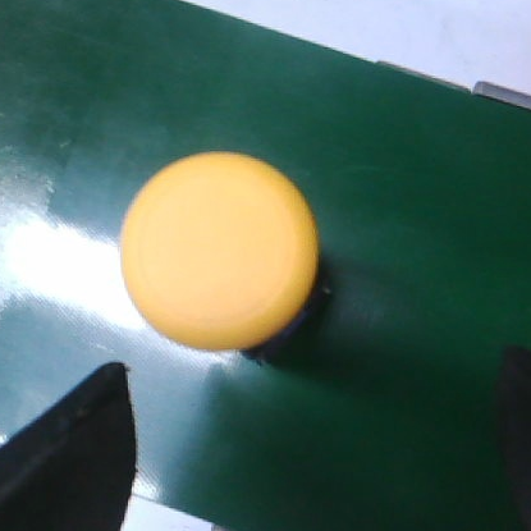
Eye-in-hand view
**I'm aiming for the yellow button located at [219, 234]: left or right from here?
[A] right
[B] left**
[B] left

